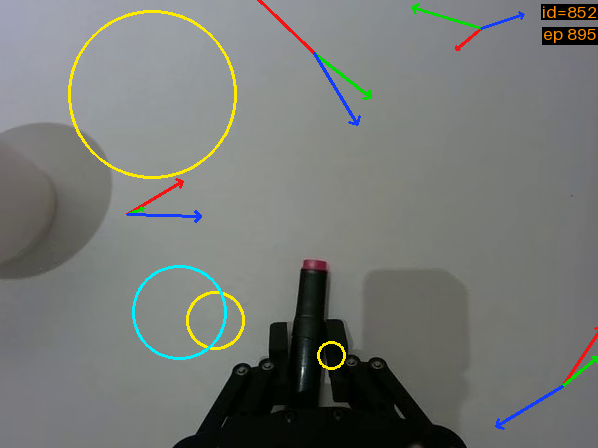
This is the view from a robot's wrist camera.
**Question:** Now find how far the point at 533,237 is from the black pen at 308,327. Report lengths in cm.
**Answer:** ~14.1 cm.

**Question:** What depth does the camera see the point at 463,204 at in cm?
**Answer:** ~21.6 cm.

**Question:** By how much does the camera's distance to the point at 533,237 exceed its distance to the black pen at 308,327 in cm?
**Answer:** ~2.8 cm.

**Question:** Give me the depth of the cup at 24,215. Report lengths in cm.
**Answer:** ~18.9 cm.

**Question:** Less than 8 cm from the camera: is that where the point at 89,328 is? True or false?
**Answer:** False.

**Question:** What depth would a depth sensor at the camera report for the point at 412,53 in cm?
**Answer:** ~24.2 cm.

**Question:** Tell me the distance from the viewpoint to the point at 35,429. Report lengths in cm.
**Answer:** ~18.7 cm.

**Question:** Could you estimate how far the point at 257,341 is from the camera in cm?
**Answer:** ~19.8 cm.

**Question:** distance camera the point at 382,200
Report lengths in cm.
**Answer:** ~21.7 cm.

